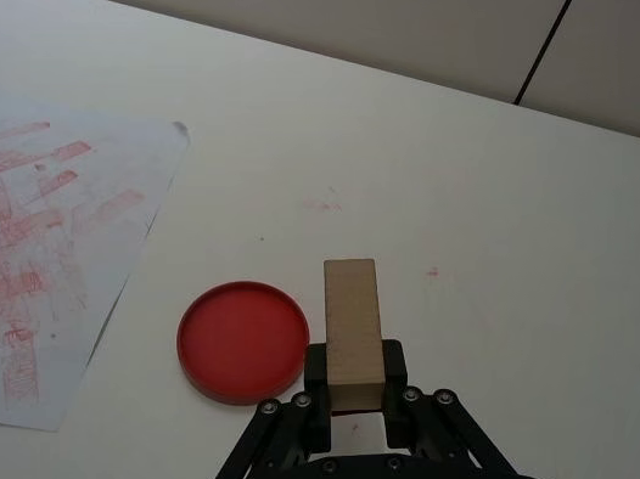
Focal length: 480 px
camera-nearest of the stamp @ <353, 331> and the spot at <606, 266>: stamp @ <353, 331>
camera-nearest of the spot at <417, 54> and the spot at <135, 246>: spot at <135, 246>
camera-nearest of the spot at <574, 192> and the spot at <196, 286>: spot at <196, 286>
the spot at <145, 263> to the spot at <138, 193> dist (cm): 5.3
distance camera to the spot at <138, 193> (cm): 30.5
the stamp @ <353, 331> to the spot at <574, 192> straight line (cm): 27.4
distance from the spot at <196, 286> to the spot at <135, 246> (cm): 4.5
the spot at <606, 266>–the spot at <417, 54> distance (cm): 23.1
